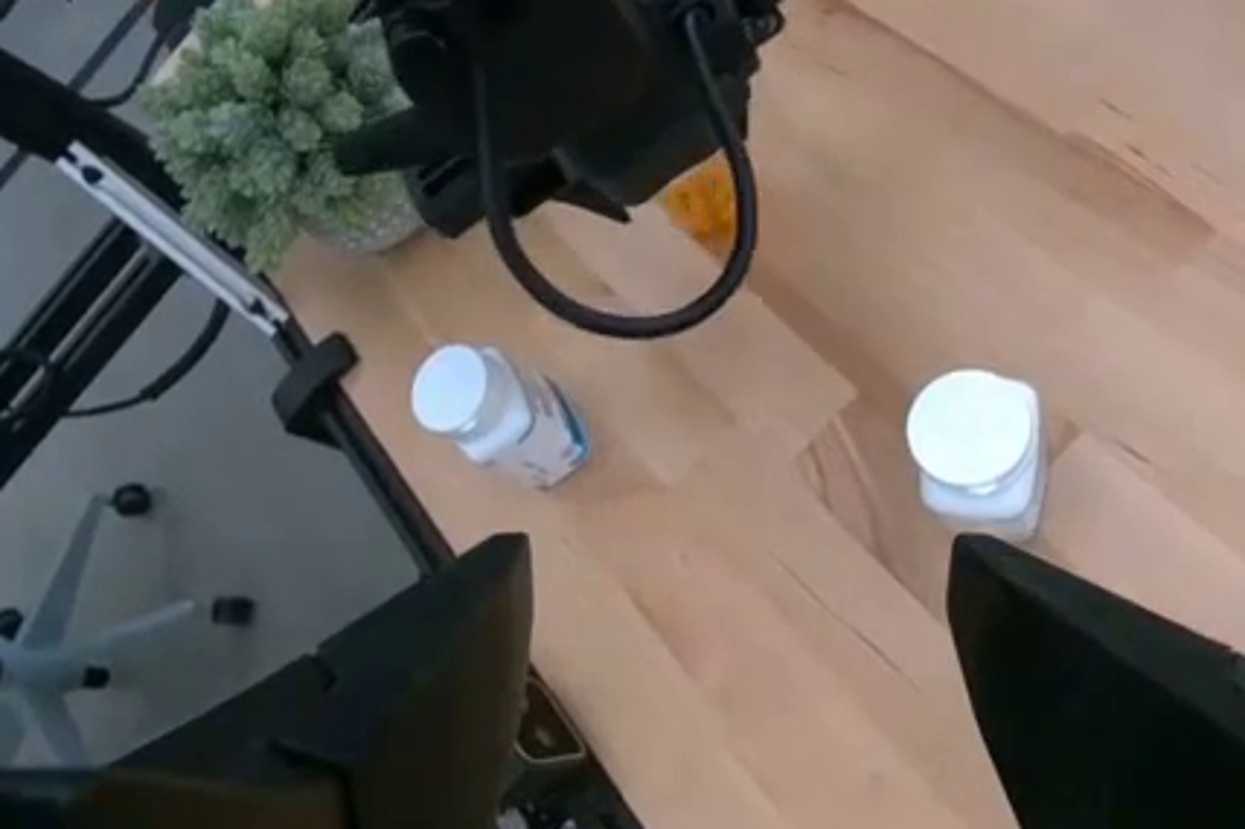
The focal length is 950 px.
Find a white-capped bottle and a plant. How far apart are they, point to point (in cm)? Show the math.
White-capped bottle: at (484, 402), depth ≈ 39.8 cm
Plant: at (283, 79), depth ≈ 45.9 cm
Difference in the image plane ≈ 19.3 cm
Depth difference = 45.9 - 39.8 = 6.1 cm
Distance = √(difference in the image plane² + depth difference²) = √(19.3² + 6.1²) = 20.2 cm
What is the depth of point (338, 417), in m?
0.542
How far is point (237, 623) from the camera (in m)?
1.632
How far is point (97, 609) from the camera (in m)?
1.793
